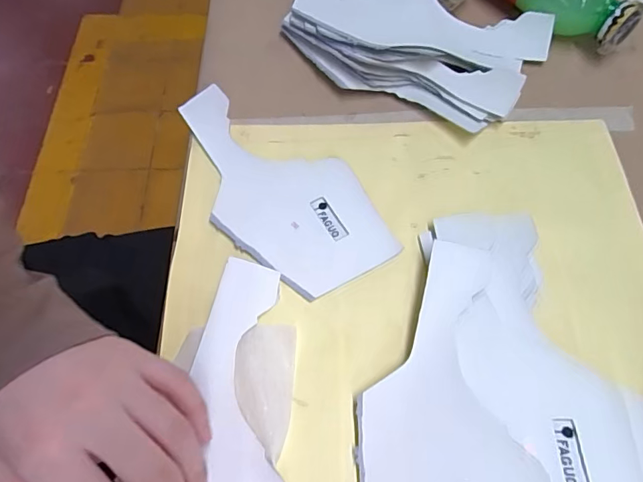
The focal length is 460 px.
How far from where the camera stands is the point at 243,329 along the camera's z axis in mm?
284

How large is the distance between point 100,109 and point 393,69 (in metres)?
1.134

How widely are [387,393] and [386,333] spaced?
0.127 ft

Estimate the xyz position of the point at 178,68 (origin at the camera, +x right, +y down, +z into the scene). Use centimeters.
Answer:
(-40.1, -48.5, 129.1)

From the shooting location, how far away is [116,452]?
211 millimetres

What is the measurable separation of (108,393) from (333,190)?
18.8 cm

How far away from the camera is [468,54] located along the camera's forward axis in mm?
367

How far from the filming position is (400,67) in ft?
1.174

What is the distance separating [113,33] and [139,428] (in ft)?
4.611

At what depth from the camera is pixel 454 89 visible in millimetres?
357

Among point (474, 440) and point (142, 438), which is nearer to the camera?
point (142, 438)

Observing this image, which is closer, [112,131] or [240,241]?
[240,241]

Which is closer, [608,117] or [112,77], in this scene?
[608,117]

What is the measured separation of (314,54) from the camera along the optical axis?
1.231 ft

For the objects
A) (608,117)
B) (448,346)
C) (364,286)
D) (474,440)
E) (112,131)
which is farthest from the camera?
(112,131)

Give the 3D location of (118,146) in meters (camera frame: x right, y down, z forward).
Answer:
(-0.534, -0.250, 1.224)

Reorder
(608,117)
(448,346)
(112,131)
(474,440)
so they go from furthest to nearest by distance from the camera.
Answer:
(112,131) → (608,117) → (448,346) → (474,440)

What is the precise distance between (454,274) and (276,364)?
0.396ft

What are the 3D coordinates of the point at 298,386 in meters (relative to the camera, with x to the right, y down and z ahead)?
(-0.013, 0.086, 0.277)

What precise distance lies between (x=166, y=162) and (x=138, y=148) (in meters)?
0.093

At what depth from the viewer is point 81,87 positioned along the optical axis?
1.273 meters

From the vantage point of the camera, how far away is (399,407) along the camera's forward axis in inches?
10.10

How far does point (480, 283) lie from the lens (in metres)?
0.279
